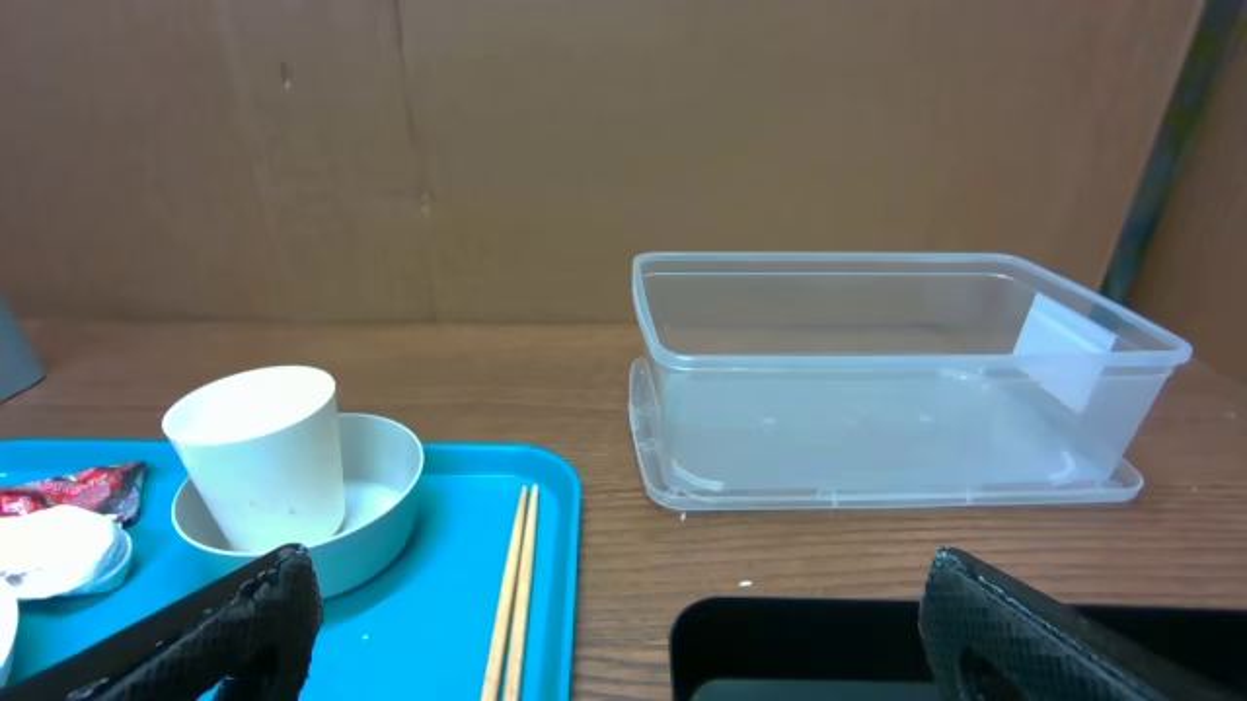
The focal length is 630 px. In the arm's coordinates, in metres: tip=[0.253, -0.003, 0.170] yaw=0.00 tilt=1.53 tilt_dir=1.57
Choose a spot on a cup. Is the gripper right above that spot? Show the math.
Cup: pixel (248, 487)
Where the gripper would land: below the picture
Gap right in the picture ≈ -0.174 m
Gap up in the picture ≈ 0.163 m
Picture right, in the arm's axes = (cos(yaw), sin(yaw)) = (cos(0.00), sin(0.00)) = (1.000, 0.000)
Picture up, in the arm's axes = (-sin(yaw), cos(yaw)) = (0.000, 1.000)
Move = gap right * picture right + gap up * picture up = -0.174 * (1.000, 0.000) + 0.163 * (0.000, 1.000) = (-0.174, 0.163) m
Goal = tip + move = (0.253, -0.003) + (-0.174, 0.163) = (0.079, 0.160) m
Length of the move = sqrt((-0.174)^2 + 0.163^2) = 0.238 m
Lined up (within 0.02 m)? 0.238 >= 0.02, so no
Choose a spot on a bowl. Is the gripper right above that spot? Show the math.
Bowl: pixel (382, 450)
Where the gripper would land: below the picture
Gap right in the picture ≈ -0.142 m
Gap up in the picture ≈ 0.240 m
Picture right, in the arm's axes = (cos(yaw), sin(yaw)) = (cos(0.00), sin(0.00)) = (1.000, 0.000)
Picture up, in the arm's axes = (-sin(yaw), cos(yaw)) = (0.000, 1.000)
Move = gap right * picture right + gap up * picture up = -0.142 * (1.000, 0.000) + 0.240 * (0.000, 1.000) = (-0.142, 0.240) m
Goal = tip + move = (0.253, -0.003) + (-0.142, 0.240) = (0.111, 0.237) m
Length of the move = sqrt((-0.142)^2 + 0.240^2) = 0.279 m
Lined up (within 0.02 m)? 0.279 >= 0.02, so no
